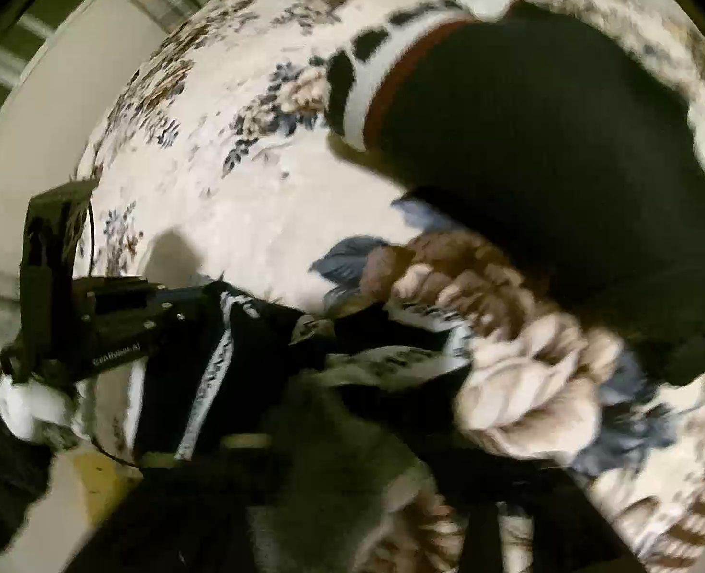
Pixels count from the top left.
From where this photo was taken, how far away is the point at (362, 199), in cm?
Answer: Roughly 21.8 centimetres.
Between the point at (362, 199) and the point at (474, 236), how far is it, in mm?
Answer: Just about 87 millimetres.
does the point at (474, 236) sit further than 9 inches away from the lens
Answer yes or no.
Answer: No.
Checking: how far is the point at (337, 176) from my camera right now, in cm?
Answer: Looks like 23.1 centimetres.
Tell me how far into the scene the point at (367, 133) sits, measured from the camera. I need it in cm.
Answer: Depth: 17.6 centimetres.
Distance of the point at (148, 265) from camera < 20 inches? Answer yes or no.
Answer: Yes.
